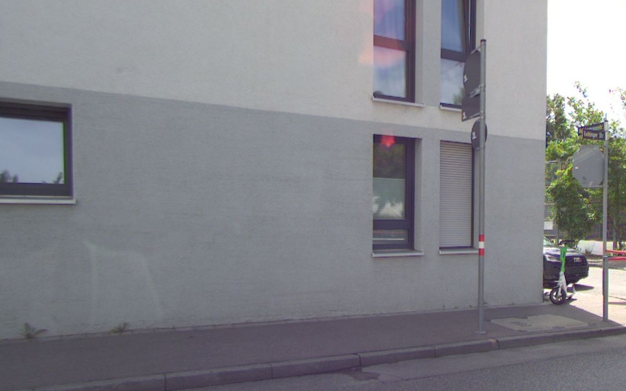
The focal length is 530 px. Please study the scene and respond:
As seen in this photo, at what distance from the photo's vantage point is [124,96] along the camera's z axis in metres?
6.86

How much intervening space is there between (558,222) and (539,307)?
58.3 feet

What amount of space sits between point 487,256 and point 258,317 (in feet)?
13.5

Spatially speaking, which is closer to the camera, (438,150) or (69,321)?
(69,321)

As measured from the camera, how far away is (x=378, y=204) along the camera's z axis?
27.7 ft

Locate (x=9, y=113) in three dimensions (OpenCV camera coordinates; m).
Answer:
(-3.51, -0.91, 6.95)

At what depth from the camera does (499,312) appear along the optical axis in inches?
313

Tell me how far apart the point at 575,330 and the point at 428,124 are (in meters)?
3.80

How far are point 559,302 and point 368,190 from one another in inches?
161

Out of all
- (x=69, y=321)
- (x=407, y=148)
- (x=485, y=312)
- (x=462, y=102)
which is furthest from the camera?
(x=407, y=148)

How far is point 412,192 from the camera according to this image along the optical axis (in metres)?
8.43

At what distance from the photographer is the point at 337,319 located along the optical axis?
733 centimetres

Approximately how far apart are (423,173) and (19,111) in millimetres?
5425

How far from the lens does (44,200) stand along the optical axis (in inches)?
256

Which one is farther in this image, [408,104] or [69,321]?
[408,104]

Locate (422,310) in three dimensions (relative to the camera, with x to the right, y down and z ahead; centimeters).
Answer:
(171, 173, 803)

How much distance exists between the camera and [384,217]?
8410 millimetres

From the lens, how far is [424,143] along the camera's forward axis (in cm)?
842

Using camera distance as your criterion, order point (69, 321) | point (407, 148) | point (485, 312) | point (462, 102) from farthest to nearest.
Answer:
point (407, 148)
point (485, 312)
point (462, 102)
point (69, 321)

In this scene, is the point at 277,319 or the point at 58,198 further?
the point at 277,319

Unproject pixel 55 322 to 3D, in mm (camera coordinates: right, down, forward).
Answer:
(-2888, 1404, 6480)

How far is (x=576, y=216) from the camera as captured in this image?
23.1m

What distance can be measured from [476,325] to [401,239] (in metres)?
2.15
